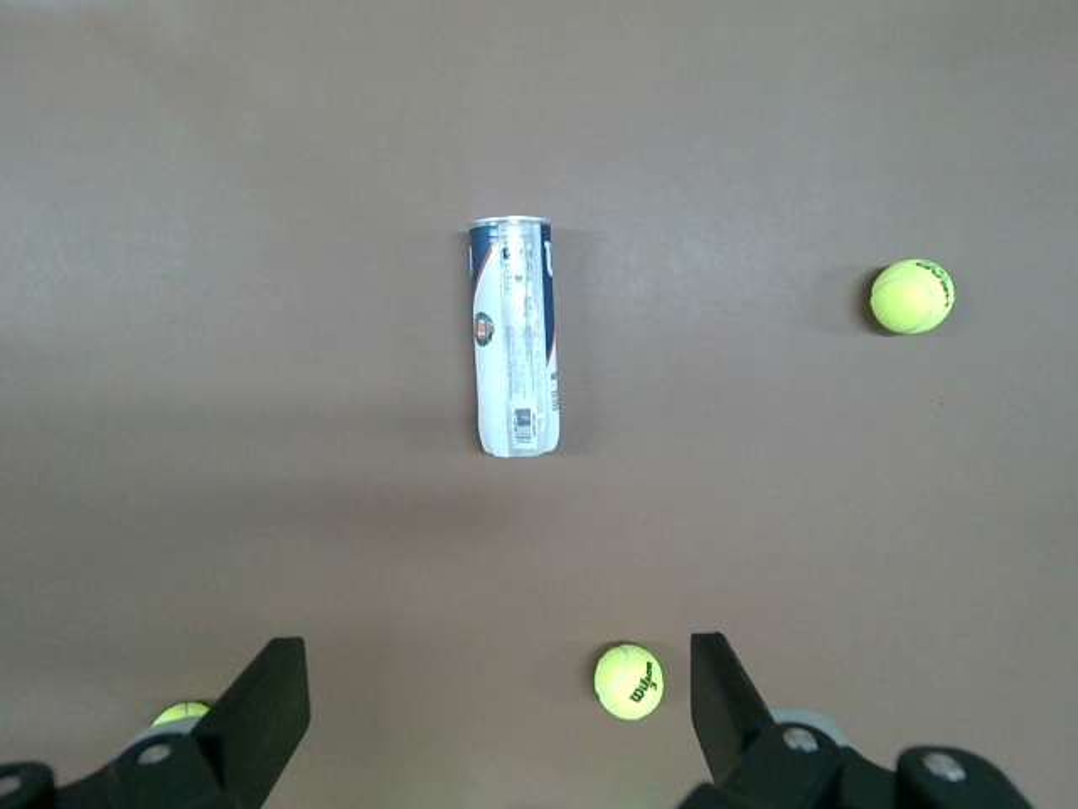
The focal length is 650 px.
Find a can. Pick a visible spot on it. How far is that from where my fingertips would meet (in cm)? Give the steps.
Where the fingertips would meet: pixel (500, 644), depth: about 16.4 cm
Can: pixel (511, 245), depth: about 55.7 cm
Forward = object depth - fingertip depth = 55.7 - 16.4 = 39.3 cm
Right of the fingertips: about -1.6 cm
Down from the fingertips: about -19.8 cm
Straight-line distance = sqrt(forward^2 + right^2 + down^2) = sqrt(39.3^2 + (-1.6)^2 + (-19.8)^2) = 44.0 cm
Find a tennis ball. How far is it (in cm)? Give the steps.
Location: (912, 302)
Edges: (912, 260), (912, 332)
Size in the image = 332 - 260 = 72 px
Physical size: about 6.3 cm
Depth = focal length * physical size / size in the image = 650 * 6.3 / 72 = 56.9 cm
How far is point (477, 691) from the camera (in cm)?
68.4
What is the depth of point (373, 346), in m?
0.635
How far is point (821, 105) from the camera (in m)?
0.591
